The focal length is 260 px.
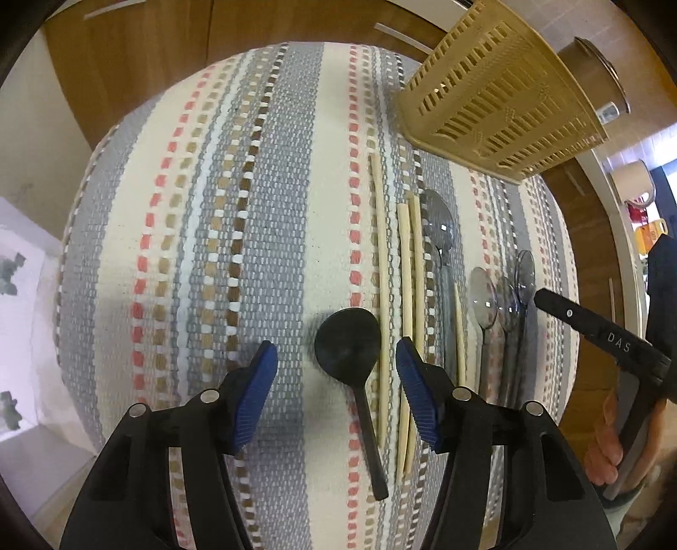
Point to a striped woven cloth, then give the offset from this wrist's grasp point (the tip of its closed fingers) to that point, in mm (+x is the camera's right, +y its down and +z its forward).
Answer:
(253, 236), offset (-47, -59, 9)

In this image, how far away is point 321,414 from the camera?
0.444ft

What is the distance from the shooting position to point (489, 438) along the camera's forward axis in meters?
0.053

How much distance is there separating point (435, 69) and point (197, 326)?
240 mm

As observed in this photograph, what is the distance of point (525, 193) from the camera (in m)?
0.256

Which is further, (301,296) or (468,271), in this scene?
(468,271)

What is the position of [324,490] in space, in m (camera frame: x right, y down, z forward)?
(-0.009, 0.133, 0.126)

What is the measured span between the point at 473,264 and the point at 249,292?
171 mm

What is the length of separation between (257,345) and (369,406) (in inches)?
3.03

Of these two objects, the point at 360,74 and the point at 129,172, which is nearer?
the point at 129,172

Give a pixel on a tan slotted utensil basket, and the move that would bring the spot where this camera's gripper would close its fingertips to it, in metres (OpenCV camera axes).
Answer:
(499, 93), offset (0.113, -0.165, -0.011)

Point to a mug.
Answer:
(635, 186)

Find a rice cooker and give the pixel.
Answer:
(600, 71)

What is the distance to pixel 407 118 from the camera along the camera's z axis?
0.187 m

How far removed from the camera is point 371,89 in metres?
0.193

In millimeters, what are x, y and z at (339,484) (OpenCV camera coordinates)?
(1, 131, 130)

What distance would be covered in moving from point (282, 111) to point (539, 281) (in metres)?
0.309

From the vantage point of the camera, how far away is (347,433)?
0.138 m

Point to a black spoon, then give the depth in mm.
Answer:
(347,344), 132 mm

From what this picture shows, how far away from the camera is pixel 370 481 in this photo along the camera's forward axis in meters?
0.137

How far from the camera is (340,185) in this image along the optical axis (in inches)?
6.43

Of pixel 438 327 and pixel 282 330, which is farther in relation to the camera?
pixel 438 327
